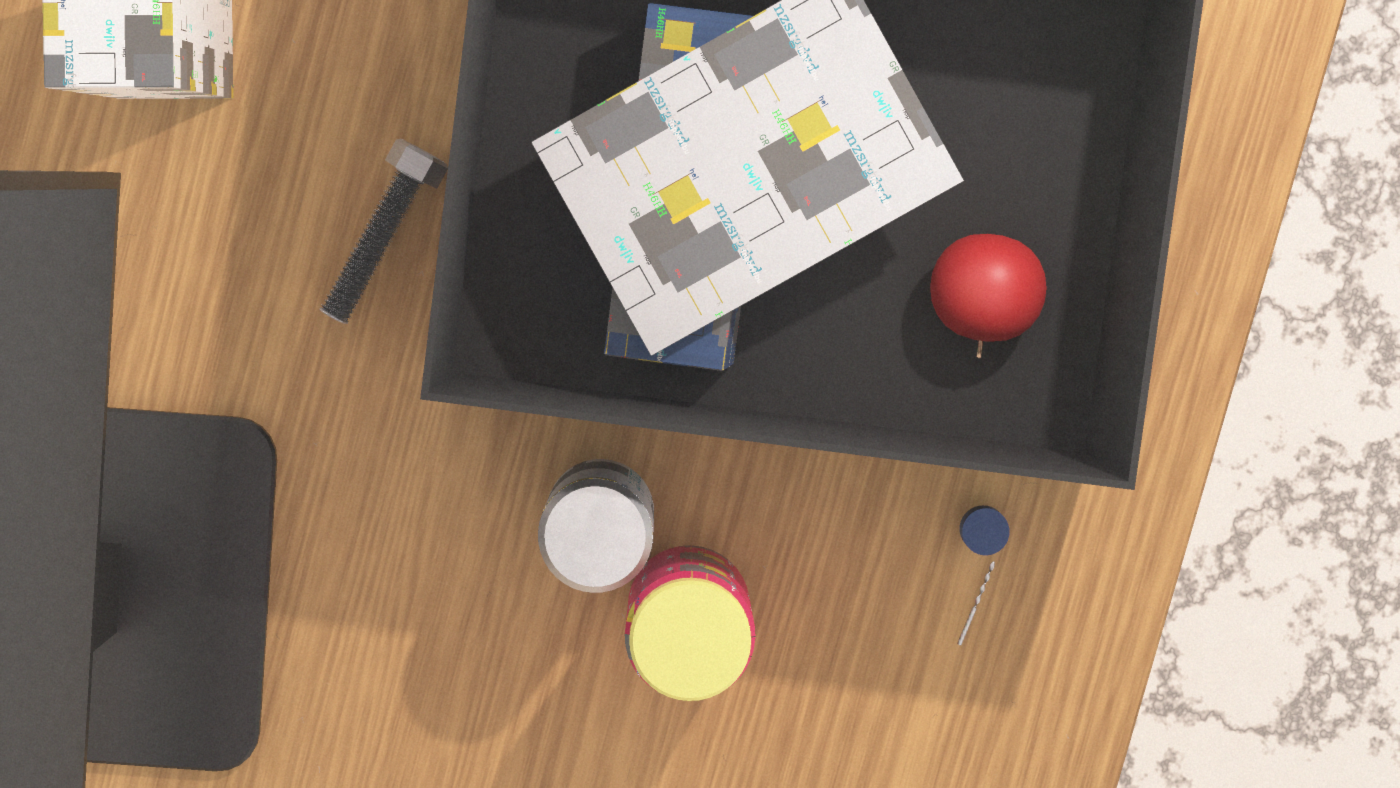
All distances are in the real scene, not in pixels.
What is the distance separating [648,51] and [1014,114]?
0.236m

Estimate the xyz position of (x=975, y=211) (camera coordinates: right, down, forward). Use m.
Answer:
(0.168, -0.112, 1.704)

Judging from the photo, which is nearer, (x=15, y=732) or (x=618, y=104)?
(x=15, y=732)

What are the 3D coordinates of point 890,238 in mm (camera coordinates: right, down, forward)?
(117, -95, 1705)

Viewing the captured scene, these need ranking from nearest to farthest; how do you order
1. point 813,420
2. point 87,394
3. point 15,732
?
1. point 15,732
2. point 87,394
3. point 813,420

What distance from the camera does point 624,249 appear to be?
1609mm

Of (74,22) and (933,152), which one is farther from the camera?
(933,152)

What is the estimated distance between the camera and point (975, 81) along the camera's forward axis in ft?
5.570

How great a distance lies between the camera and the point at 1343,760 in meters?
2.540

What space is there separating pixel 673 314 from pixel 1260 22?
410 millimetres

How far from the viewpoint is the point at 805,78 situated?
1599 mm

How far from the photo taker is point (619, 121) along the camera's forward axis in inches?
63.17

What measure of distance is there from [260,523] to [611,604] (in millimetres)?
221

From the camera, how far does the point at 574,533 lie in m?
1.597

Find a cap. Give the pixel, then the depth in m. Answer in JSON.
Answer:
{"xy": [984, 530], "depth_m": 1.705}

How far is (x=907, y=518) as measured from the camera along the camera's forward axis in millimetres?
1721

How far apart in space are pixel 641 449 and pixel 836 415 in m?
0.122

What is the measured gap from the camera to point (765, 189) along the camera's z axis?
1.604 meters
